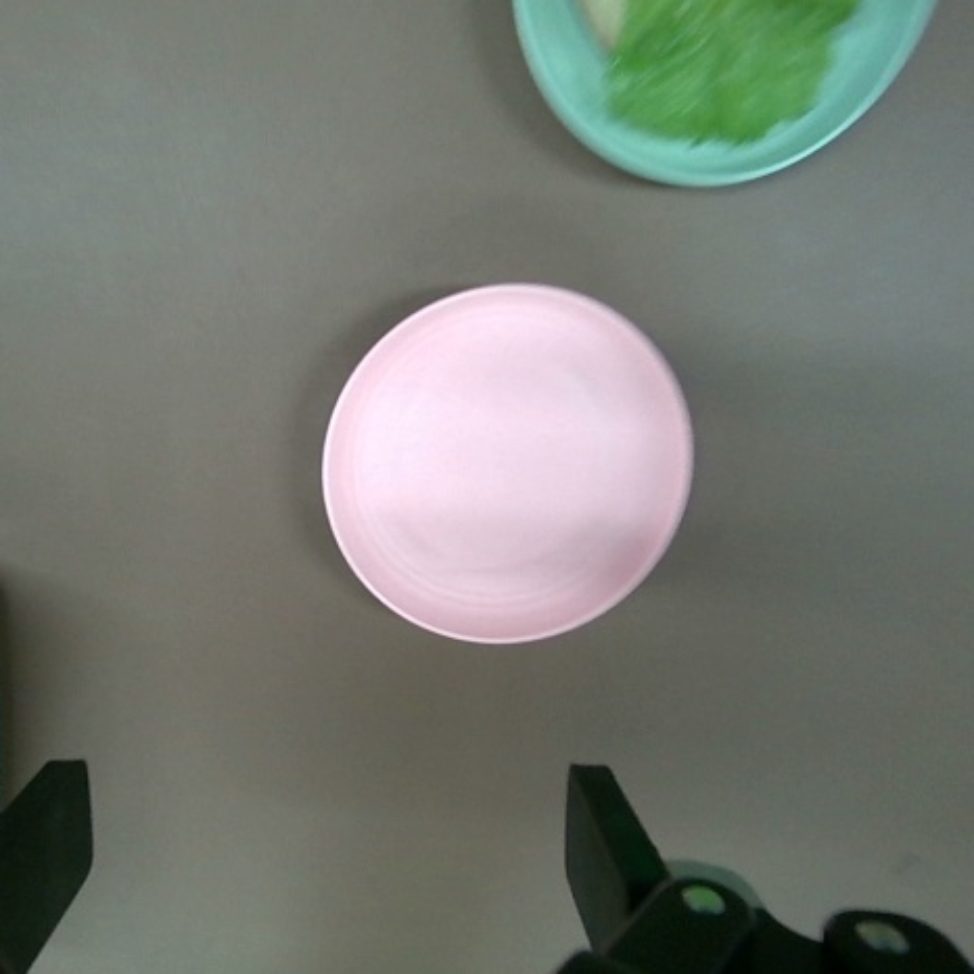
Distance of the green plate @ (648, 153) from the gripper fingertips? Give it in centimeters. Digits only.
37.1
